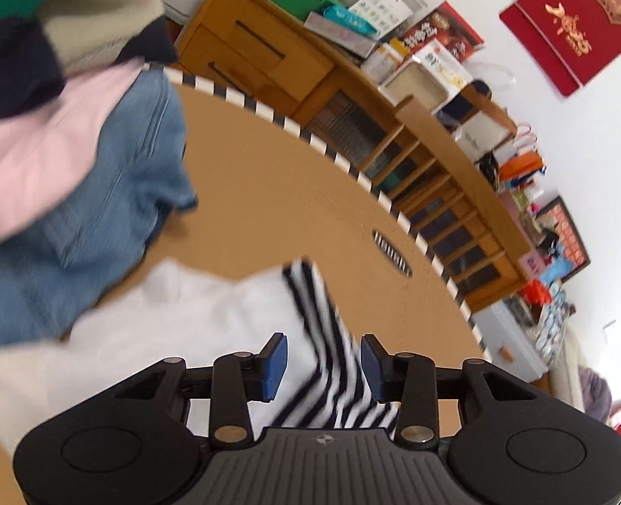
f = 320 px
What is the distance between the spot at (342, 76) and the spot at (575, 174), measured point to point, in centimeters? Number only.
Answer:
94.4
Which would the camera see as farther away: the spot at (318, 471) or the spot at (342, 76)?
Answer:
spot at (342, 76)
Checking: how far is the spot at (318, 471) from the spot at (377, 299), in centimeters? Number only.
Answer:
28.4
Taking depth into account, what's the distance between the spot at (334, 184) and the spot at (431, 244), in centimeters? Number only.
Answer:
46.1
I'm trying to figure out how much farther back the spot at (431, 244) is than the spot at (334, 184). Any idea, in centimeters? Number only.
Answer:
36.6
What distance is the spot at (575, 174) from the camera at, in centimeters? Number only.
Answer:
87.0
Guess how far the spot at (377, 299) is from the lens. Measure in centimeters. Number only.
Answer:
32.4
